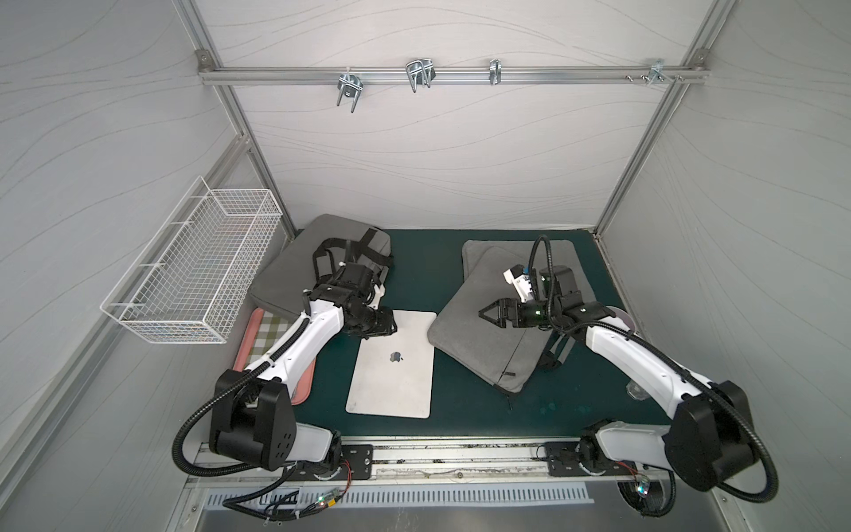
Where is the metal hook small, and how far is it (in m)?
(494, 75), 0.797 m
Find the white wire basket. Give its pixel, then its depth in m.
(191, 282), 0.697 m
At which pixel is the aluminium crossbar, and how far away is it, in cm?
(208, 74), 77.9 cm
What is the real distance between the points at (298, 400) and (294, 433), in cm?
41.9
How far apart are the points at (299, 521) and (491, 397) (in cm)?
50.1
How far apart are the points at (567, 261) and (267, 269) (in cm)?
100.0
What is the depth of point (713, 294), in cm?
77.7
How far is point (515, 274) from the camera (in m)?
0.767
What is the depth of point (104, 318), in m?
0.542
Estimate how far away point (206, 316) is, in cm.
55.0
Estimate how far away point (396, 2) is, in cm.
72.4
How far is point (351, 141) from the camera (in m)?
0.980
